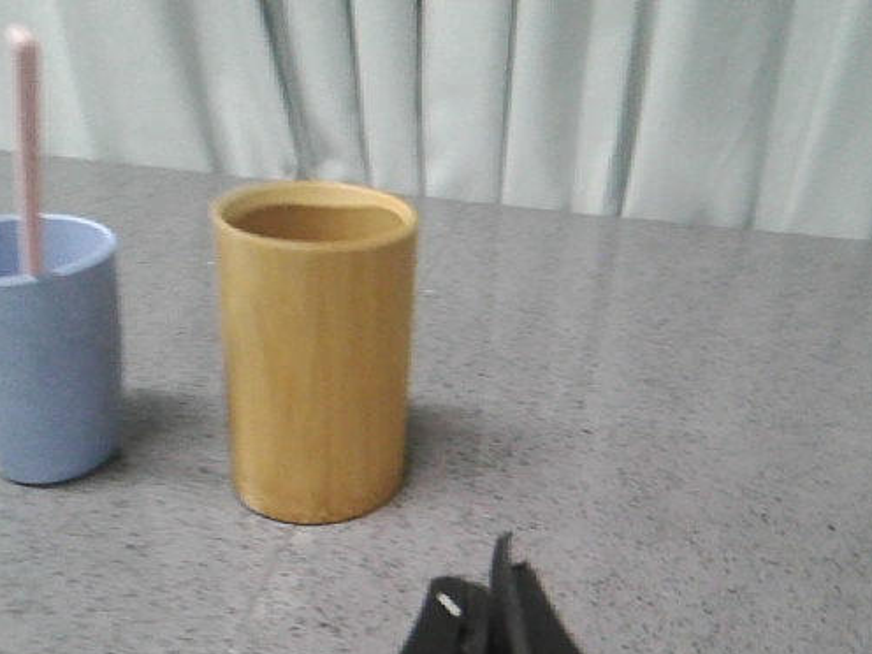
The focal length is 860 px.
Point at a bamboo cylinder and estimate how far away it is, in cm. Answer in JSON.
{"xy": [319, 352], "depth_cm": 33.7}
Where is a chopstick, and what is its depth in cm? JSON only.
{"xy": [27, 145], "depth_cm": 28.9}
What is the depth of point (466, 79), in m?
0.722
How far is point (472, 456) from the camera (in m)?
0.432
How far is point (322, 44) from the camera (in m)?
0.720
